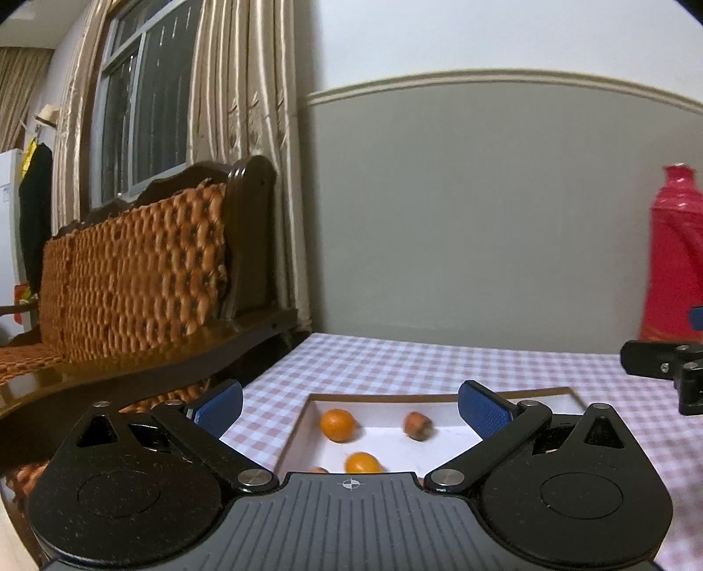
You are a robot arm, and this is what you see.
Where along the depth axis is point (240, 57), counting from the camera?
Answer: about 0.608 m
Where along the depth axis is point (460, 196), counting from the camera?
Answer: about 0.589 m
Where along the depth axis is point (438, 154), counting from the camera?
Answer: about 0.585 m
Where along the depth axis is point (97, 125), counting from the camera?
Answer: about 1.249 m
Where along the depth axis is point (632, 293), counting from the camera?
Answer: about 0.478 m
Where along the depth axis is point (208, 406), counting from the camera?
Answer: about 0.100 m
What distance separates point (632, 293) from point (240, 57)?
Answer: about 1.028 m
